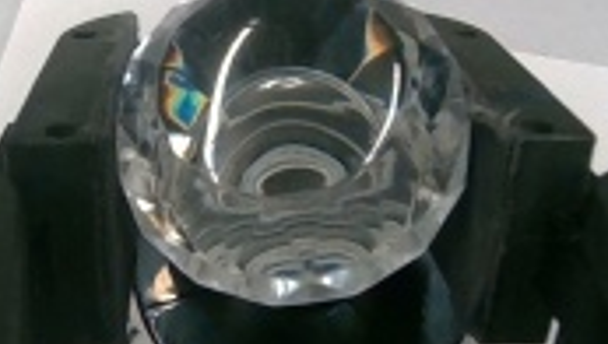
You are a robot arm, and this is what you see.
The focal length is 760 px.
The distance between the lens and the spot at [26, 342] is 6 cm.
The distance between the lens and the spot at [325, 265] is 9 cm.
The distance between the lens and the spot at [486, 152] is 9 cm.
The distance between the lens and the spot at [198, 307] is 10 cm.
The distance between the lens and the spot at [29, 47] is 14 cm.
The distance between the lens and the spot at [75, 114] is 8 cm.
